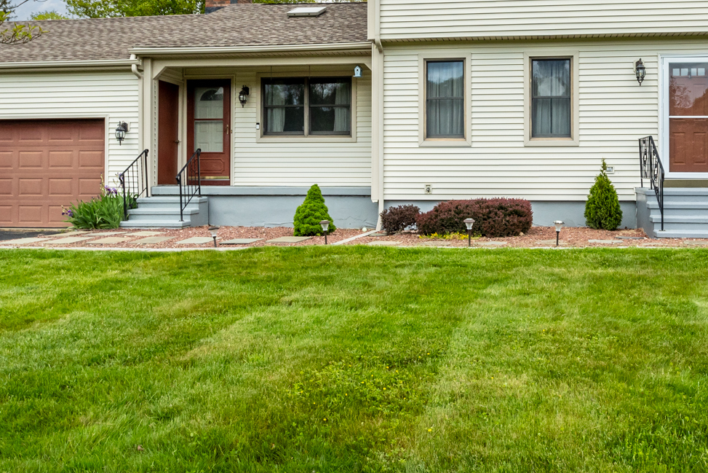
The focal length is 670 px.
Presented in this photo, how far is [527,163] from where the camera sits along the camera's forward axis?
1112 centimetres

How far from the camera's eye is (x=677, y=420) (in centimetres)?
304

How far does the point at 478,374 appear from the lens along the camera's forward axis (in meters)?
3.91

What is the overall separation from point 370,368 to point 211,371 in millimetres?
938

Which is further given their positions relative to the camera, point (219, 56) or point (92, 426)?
point (219, 56)

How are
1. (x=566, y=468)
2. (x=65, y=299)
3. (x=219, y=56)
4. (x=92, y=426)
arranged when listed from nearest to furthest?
(x=566, y=468) < (x=92, y=426) < (x=65, y=299) < (x=219, y=56)

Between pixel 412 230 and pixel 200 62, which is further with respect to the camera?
pixel 200 62

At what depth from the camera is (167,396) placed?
12.5 feet

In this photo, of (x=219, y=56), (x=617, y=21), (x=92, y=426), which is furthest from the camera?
(x=219, y=56)

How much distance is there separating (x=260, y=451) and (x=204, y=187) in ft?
36.3

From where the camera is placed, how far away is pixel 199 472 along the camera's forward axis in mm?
2874

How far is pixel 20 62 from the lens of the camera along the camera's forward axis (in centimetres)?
1400

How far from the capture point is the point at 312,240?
10499 mm

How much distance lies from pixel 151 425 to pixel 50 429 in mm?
460

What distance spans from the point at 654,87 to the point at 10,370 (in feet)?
32.2

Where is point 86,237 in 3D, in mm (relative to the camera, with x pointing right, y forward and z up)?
(-4213, 11676, 48)

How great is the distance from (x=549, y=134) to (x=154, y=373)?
28.2 feet

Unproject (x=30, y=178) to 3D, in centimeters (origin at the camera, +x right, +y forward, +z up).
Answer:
(-635, 1460, 124)

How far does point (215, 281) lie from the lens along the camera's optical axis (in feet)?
23.3

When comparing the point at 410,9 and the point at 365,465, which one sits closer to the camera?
the point at 365,465

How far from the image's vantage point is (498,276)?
22.4 ft

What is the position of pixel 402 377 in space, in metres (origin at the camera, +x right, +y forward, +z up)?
(0.31, 3.94, -0.80)

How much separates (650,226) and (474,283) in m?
4.49
